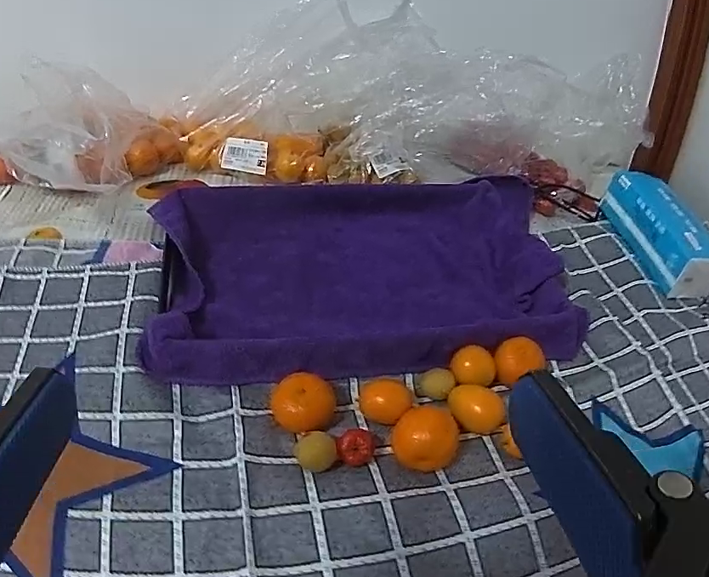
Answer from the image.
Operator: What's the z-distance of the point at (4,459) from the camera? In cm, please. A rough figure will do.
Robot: 7 centimetres
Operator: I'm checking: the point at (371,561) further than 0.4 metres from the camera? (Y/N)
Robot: N
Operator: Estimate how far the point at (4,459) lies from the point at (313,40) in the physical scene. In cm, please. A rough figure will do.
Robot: 55 centimetres
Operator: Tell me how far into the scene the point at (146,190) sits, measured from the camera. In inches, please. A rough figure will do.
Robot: 21 inches
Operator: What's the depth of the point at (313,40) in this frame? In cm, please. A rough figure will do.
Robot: 53 centimetres
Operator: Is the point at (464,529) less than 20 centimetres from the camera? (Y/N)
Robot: N
